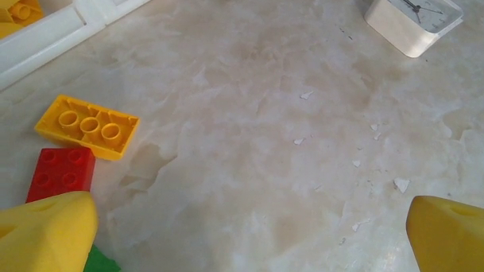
**Question:** If a laser pointer's dot moved from the small white clock near (413, 14) to the green brick near (99, 270) on a screen displaying this picture, would it travel right or left?
**Answer:** Left.

**Question:** Horizontally in the camera view, the space between the yellow brick near (88, 128) and the small white clock near (413, 14) lies on which side of the small white clock near (413, 14), right or left?
**Answer:** Left.

**Question:** If the gripper shifted slightly left, as seen from its camera, would its distance to the yellow brick near (88, 128) become smaller or larger?
**Answer:** Smaller.

**Question:** Suppose a person claims the small white clock near (413, 14) is closer to the lens than the yellow brick near (88, 128). Is that person right or wrong?
**Answer:** Wrong.

